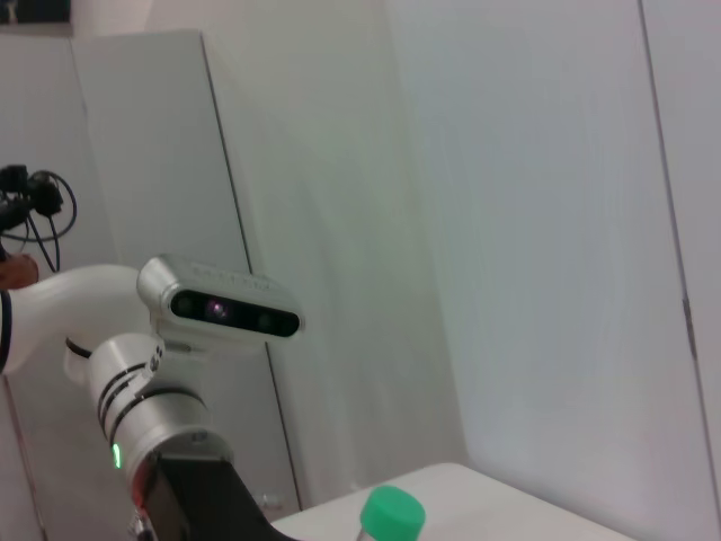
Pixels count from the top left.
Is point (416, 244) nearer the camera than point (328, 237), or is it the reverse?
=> Of point (416, 244) and point (328, 237), the camera is closer to point (416, 244).
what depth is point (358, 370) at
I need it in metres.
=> The depth of point (358, 370) is 1.53 m.
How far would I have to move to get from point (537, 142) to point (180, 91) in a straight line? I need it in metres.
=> distance from point (537, 142) to point (180, 91) is roughly 1.38 m
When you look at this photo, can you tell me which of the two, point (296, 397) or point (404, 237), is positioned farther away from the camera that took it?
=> Of point (296, 397) and point (404, 237), the one with the larger depth is point (296, 397).
